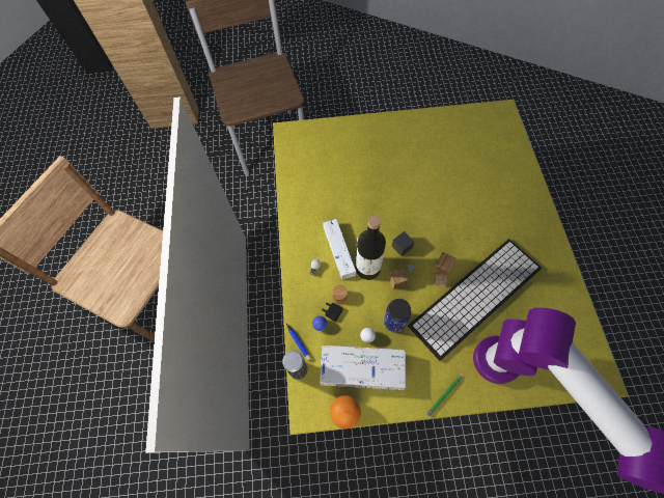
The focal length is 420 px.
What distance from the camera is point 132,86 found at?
242.4 centimetres

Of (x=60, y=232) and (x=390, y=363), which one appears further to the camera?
(x=60, y=232)

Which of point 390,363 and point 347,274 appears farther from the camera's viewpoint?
point 347,274

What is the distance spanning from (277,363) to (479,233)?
1.206 m

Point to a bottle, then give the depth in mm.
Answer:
(370, 250), 1108 mm

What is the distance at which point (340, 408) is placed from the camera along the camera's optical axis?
1.061m

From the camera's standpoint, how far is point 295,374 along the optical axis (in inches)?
42.37

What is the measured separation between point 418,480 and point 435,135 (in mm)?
1459

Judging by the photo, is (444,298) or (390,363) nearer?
(390,363)

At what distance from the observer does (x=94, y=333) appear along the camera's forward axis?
2162mm

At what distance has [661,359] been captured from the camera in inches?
79.92

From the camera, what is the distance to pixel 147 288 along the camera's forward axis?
5.794 ft

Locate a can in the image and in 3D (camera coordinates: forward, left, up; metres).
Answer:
(295, 364), at (1.050, 0.092, -0.289)

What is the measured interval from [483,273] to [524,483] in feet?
3.804

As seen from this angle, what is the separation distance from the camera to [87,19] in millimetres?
2041

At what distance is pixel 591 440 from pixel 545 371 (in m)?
1.071

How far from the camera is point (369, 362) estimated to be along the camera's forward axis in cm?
112.9

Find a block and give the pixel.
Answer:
(444, 264)

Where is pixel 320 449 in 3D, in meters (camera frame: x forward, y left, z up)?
(1.902, 0.054, -0.907)

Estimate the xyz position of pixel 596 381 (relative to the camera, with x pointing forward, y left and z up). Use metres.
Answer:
(0.858, -0.538, -0.270)

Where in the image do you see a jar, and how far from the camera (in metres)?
[396, 314], 1.109 metres
